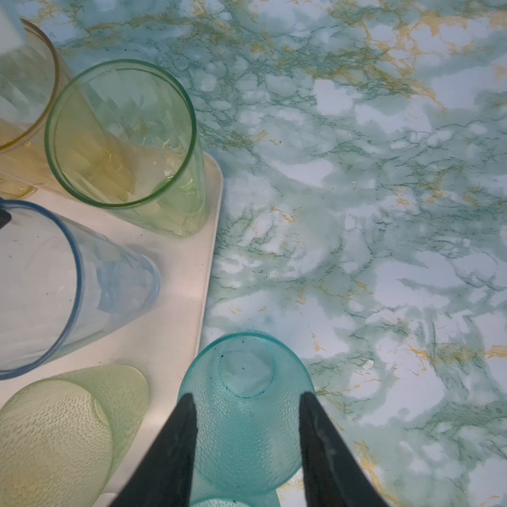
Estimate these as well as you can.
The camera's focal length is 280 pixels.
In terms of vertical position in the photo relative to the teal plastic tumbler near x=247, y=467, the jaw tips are further up.
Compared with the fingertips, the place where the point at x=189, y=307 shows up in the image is higher.
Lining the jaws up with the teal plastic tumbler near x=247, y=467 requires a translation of 0 centimeters right and 8 centimeters down.
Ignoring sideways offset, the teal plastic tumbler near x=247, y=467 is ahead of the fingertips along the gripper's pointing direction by 3 centimeters.
